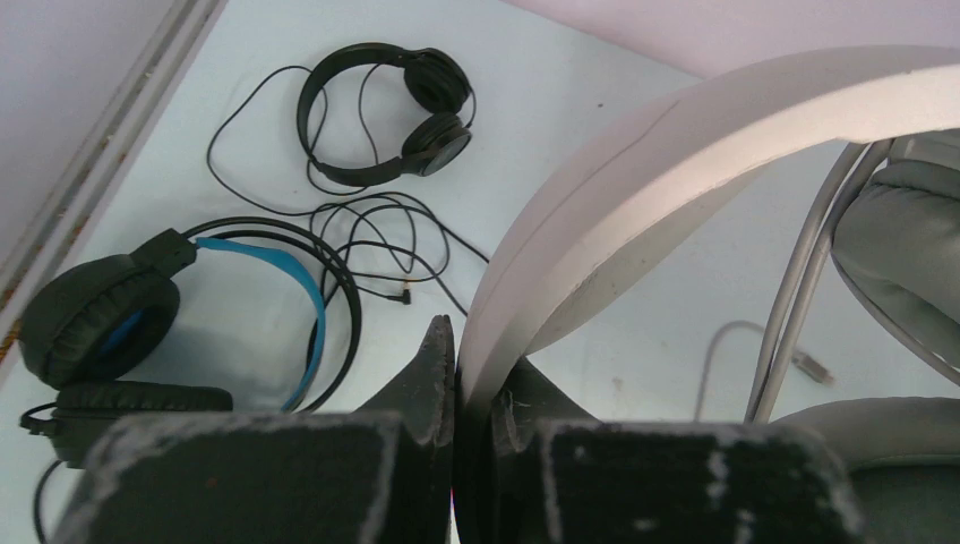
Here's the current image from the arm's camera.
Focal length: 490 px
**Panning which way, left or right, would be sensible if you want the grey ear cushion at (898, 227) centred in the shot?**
right

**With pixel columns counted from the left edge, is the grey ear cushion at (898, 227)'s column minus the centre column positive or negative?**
positive

